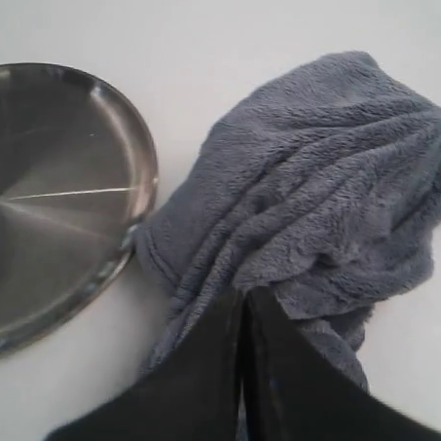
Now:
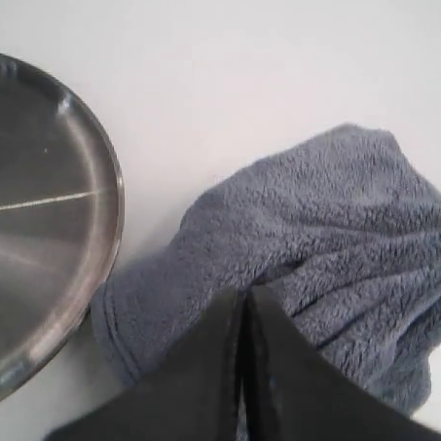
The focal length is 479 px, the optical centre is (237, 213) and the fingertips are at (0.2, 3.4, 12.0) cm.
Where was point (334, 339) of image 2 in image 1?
[321, 203]
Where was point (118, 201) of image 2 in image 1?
[152, 163]
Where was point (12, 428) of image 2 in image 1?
[78, 345]
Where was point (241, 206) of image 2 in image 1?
[242, 123]
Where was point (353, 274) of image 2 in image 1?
[335, 153]
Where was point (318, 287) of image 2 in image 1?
[306, 168]
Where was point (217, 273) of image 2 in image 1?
[226, 178]
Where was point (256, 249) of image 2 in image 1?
[255, 152]
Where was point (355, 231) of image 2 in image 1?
[337, 127]
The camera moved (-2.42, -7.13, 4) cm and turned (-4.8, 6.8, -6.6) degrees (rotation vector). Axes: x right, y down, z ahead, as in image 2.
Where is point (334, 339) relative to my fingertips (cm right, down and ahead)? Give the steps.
Match in image 1: (321, 203)
Lens distortion: small
Corrected for the turn = (321, 203) rotated by (4.8, -6.8, 6.6) degrees = (267, 170)
Disparity in y = 170 - 339 = -169 px
Pixels from centre = 170 - 213 = -43 px
Depth = (focal length · move down - pixels from centre · move ahead) / disparity = (479 · (-7.13) - (-43) · 4) / (-169) = (-3415.27 - (-172)) / (-169) = -3243.27 / (-169) = 19.2 cm
Right of the camera = (x - centre x) · depth / focal length = (334 - 237) · 19.2 / 479 = 3.9 cm
Down from the camera = (y - centre y) · depth / focal length = (339 - 213) · 19.2 / 479 = 5.1 cm
From the fingertips = (right, down, depth) - fingertips = (3.9, 5.1, 19.2) - (0.2, 3.4, 12.0) = (3.7, 1.7, 7.2) cm
Between the fingers? no
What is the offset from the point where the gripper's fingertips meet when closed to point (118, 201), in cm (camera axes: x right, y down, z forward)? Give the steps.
Match in image 1: (152, 163)
Lens distortion: small
Corrected for the turn = (152, 163) rotated by (4.8, -6.8, 6.6) degrees = (99, 107)
Disparity in y = 107 - 201 = -94 px
Pixels from centre = 107 - 213 = -106 px
Depth = (focal length · move down - pixels from centre · move ahead) / disparity = (479 · (-7.13) - (-106) · 4) / (-94) = (-3415.27 - (-424)) / (-94) = -2991.27 / (-94) = 31.8 cm
Right of the camera = (x - centre x) · depth / focal length = (118 - 237) · 31.8 / 479 = -7.9 cm
Down from the camera = (y - centre y) · depth / focal length = (201 - 213) · 31.8 / 479 = -0.8 cm
From the fingertips = (right, down, depth) - fingertips = (-7.9, -0.8, 31.8) - (0.2, 3.4, 12.0) = (-8.1, -4.2, 19.8) cm
Between the fingers? no
